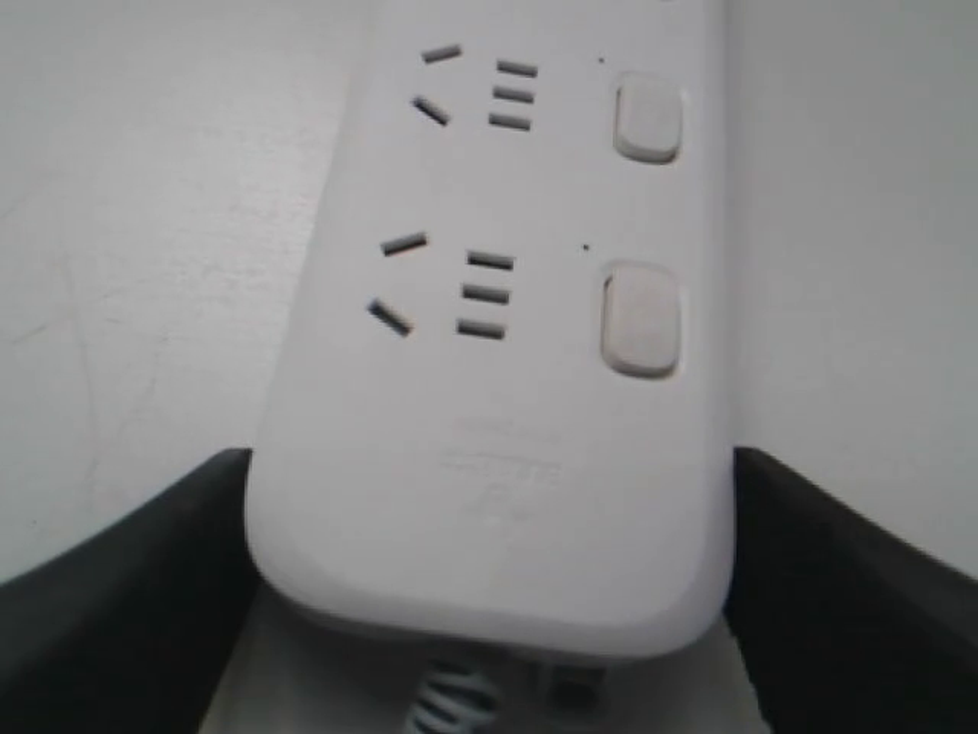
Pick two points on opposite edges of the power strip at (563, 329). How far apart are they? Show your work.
Physical span ≈ 7.1 cm
Opposite edges: (291, 329), (725, 329)
Apparent span = 725 − 291 = 434 px
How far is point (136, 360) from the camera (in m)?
0.141
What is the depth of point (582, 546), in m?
0.104
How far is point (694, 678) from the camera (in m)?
0.127
